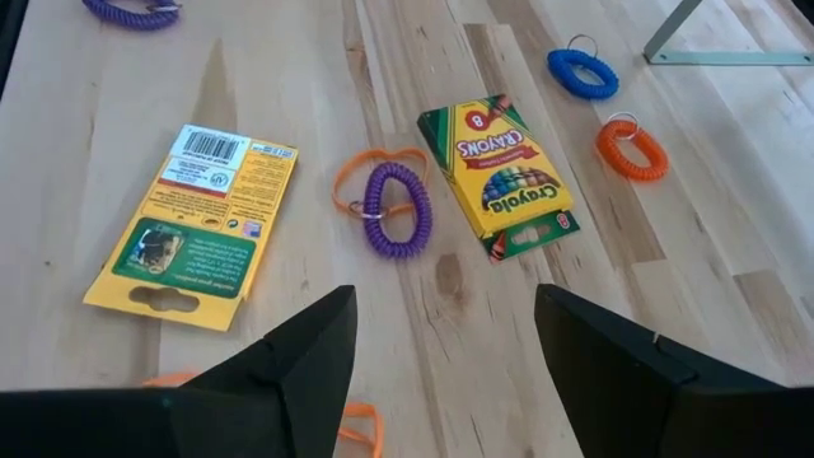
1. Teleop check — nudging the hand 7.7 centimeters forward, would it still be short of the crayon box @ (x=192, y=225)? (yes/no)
yes
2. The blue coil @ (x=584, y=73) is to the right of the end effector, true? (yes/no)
yes
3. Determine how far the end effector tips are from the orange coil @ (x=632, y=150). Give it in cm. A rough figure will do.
about 27 centimeters
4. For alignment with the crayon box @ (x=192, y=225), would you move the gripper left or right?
left
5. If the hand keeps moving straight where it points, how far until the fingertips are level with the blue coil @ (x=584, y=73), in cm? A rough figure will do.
about 27 centimeters
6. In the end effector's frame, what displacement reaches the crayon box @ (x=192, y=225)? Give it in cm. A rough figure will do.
left: 13 centimeters, down: 2 centimeters, forward: 11 centimeters
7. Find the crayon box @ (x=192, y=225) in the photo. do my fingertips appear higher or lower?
lower
